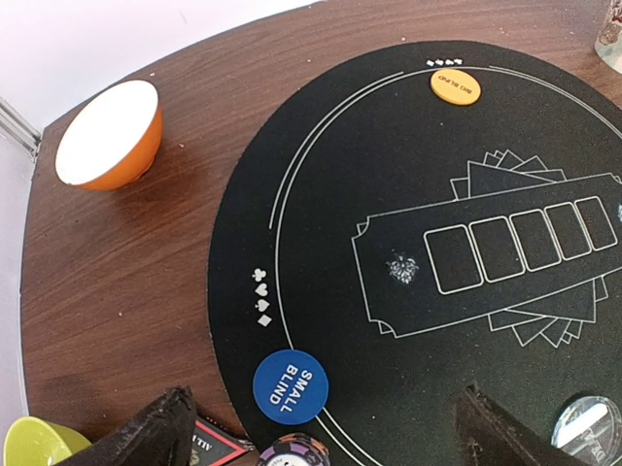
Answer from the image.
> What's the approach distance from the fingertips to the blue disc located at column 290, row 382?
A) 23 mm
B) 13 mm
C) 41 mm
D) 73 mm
D)
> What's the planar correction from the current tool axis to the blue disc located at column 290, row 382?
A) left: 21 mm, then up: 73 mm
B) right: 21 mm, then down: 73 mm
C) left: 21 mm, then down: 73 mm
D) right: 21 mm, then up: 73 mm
C)
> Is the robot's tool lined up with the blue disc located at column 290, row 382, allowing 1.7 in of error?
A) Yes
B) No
B)
